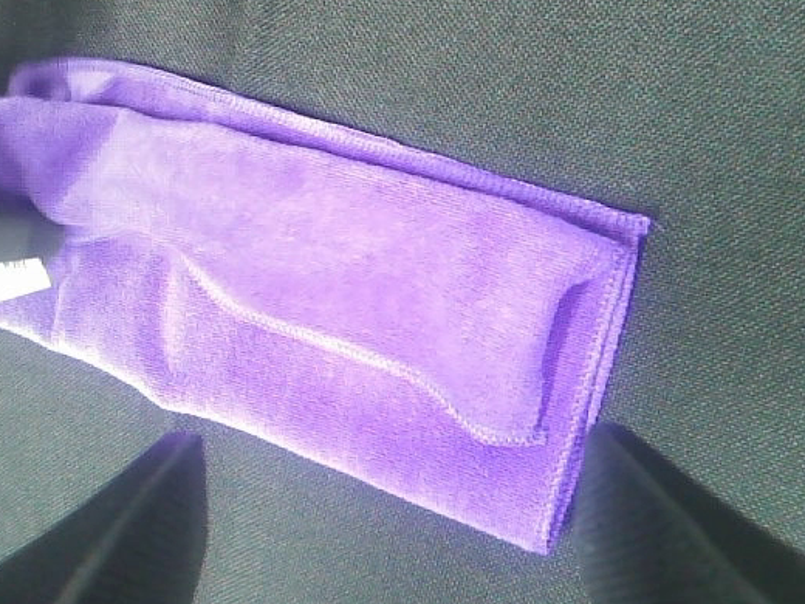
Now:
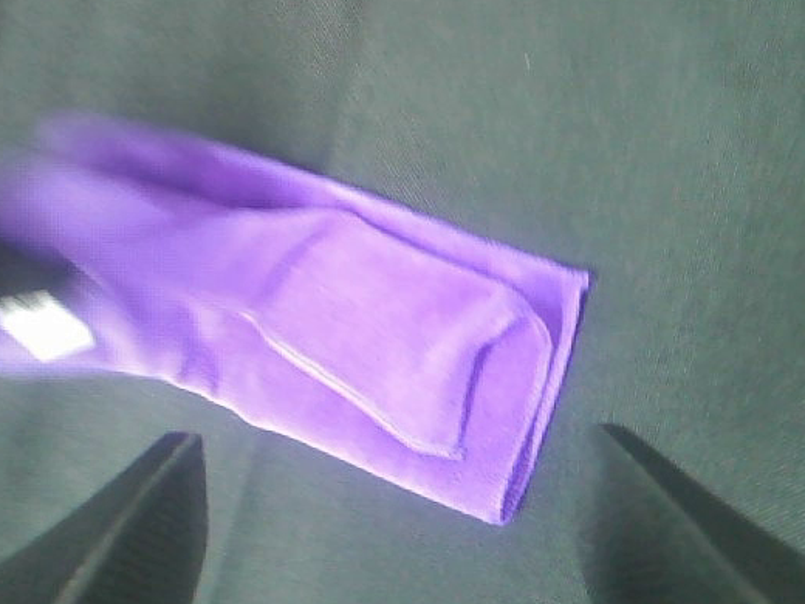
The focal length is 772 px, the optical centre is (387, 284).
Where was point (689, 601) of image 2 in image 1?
on the gripper
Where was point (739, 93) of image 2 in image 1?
out of view
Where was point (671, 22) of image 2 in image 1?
out of view
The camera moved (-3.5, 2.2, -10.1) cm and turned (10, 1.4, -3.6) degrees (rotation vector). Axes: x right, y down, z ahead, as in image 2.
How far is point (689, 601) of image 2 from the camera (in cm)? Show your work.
Match in image 1: it moves with the camera, so can't triangulate
Depth ≈ 8.4 cm
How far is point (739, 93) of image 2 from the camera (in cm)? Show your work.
Match in image 1: out of view, so can't triangulate
Depth ≈ 35.8 cm
